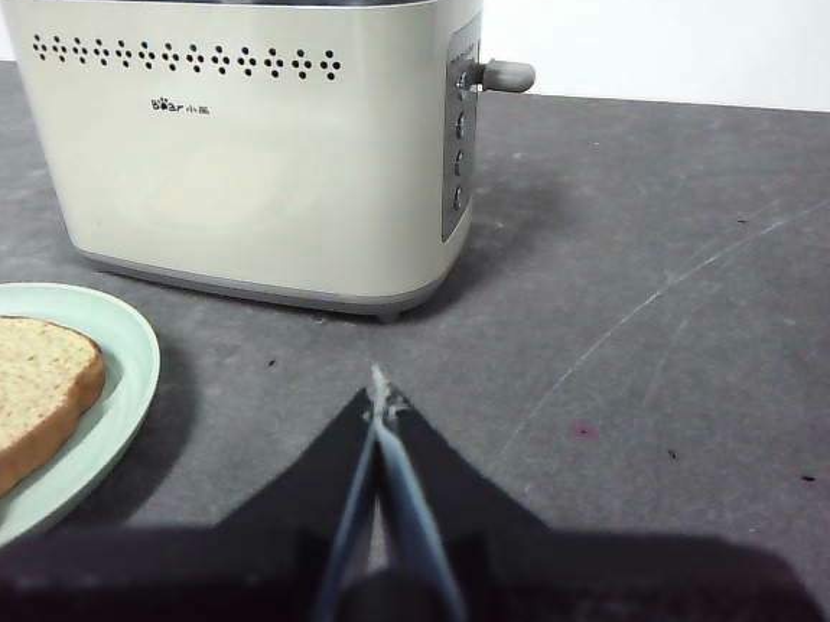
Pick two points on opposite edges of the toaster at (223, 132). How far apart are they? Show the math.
Physical size ≈ 24.2 cm
Endpoints: (39, 136), (475, 127)
Apparent size = √((475 - 39)² + (136 - 127)²) = 436 px
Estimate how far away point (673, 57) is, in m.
0.663
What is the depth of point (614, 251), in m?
0.430
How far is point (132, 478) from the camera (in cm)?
27.9
